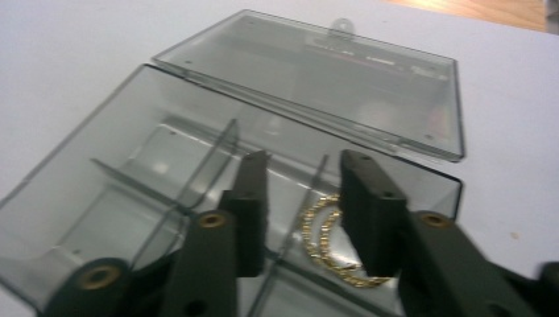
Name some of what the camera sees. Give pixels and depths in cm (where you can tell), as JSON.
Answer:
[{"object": "gold chain", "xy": [322, 243]}, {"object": "lid", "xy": [317, 73], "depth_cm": 22.0}, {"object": "box", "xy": [99, 178], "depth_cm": 18.0}]

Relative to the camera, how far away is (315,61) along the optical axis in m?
0.227

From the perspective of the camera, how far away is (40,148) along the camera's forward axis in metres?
0.197

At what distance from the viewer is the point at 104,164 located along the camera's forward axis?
178mm

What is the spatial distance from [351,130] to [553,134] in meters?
0.133

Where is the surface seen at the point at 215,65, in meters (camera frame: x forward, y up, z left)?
(0.228, 0.074, 0.051)

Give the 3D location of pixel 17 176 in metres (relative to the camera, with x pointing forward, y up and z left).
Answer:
(0.186, -0.012, 0.171)

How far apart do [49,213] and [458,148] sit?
256mm

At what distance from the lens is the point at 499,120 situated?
19.5cm

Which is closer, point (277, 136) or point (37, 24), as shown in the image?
point (277, 136)

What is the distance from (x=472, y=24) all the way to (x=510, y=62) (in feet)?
0.167

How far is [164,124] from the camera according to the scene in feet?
0.656

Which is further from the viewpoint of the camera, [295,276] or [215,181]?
[215,181]

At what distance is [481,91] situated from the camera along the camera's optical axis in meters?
0.209

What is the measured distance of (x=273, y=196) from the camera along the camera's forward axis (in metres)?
0.171

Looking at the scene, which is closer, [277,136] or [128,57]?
[277,136]

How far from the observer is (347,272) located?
14.6cm

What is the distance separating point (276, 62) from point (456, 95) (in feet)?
0.444
